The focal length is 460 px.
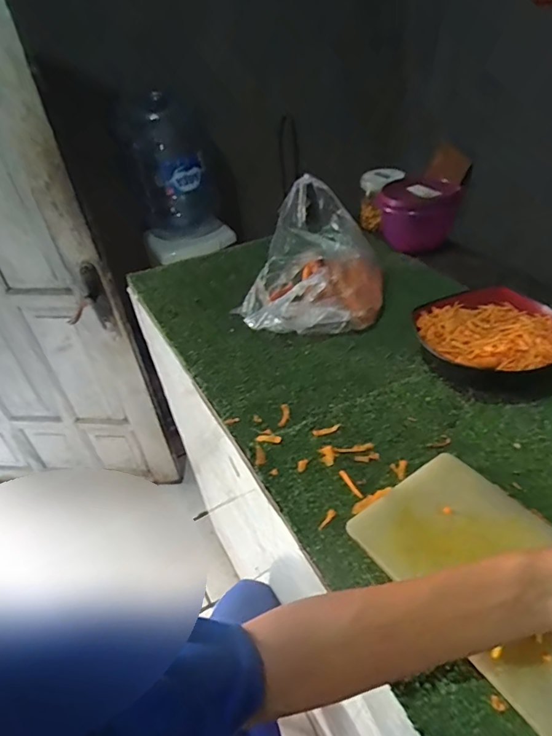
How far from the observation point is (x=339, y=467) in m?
0.513

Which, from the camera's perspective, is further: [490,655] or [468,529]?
[468,529]

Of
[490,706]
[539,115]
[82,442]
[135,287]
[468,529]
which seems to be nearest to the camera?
[490,706]

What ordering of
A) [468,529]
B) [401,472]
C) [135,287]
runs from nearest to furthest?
[468,529] → [401,472] → [135,287]

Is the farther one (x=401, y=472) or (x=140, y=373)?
(x=140, y=373)

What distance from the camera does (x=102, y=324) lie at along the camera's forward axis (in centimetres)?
130.5

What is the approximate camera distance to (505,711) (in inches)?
12.99

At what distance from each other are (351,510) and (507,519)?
146 mm

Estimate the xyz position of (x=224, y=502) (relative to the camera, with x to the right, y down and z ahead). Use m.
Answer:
(-0.190, 0.499, 1.709)

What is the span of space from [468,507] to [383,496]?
0.080m

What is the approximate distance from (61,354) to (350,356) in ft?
3.714

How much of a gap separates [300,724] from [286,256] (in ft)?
3.711

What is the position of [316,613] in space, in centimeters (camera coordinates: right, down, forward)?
(2.9, 17.3, 32.6)

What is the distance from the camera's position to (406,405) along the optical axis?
0.585 metres

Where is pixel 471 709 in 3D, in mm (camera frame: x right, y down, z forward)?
(141, 247, 334)

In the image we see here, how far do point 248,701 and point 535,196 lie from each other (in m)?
1.671

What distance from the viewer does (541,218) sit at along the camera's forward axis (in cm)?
150.4

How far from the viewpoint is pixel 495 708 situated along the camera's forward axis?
332mm

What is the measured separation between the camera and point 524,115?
4.765 feet

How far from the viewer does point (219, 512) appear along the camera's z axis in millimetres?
1713

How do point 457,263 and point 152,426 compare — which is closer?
point 457,263

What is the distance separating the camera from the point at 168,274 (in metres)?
0.905

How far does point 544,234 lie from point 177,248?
1.238m
